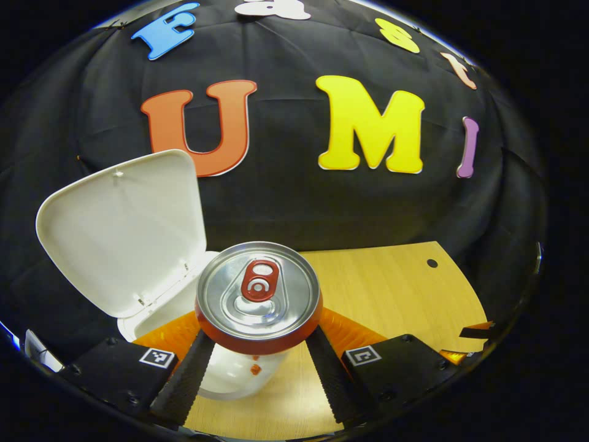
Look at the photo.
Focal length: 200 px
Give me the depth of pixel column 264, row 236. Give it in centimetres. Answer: 56.7 centimetres or so.
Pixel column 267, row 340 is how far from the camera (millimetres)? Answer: 72 millimetres.
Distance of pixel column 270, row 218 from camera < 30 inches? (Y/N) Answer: Y
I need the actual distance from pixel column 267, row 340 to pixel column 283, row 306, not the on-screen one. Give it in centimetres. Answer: The distance is about 2.0 centimetres.
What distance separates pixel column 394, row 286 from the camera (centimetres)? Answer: Pixel column 394, row 286 sits about 53.4 centimetres away.
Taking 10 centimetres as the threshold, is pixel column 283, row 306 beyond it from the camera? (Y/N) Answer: N
